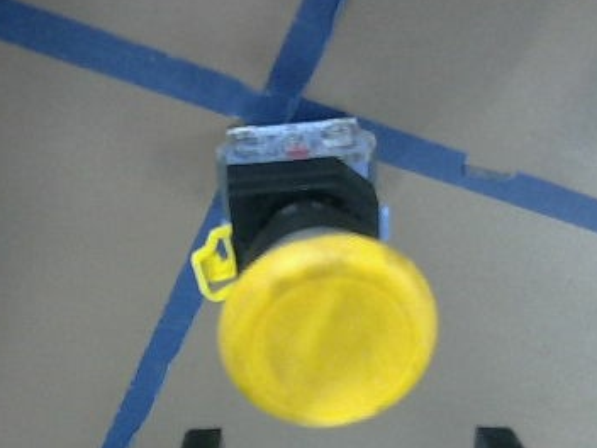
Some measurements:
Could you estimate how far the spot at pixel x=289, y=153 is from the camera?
Somewhere near 18.7 centimeters.
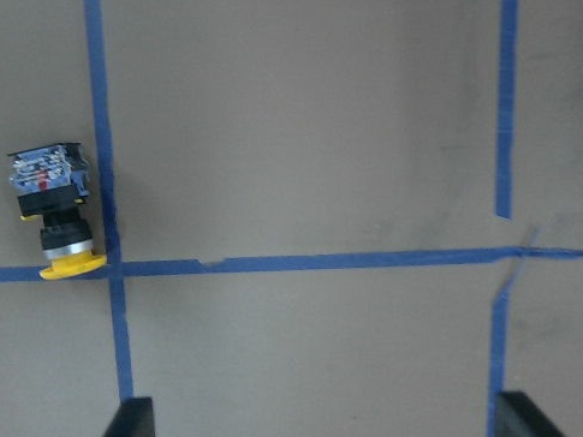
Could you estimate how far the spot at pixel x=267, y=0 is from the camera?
Somewhere near 31.9 centimeters.
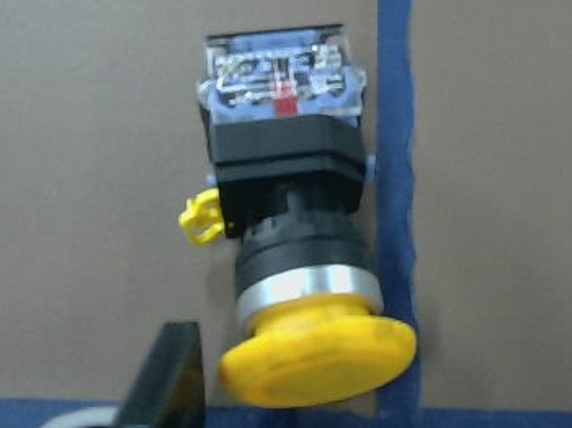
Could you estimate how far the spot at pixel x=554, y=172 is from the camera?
Somewhere near 19.0 centimeters.
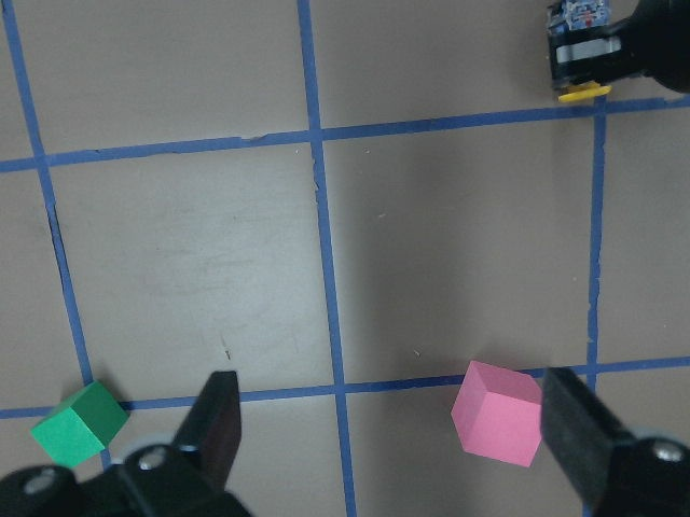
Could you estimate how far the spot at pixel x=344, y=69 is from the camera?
Somewhere near 41.3 centimeters.
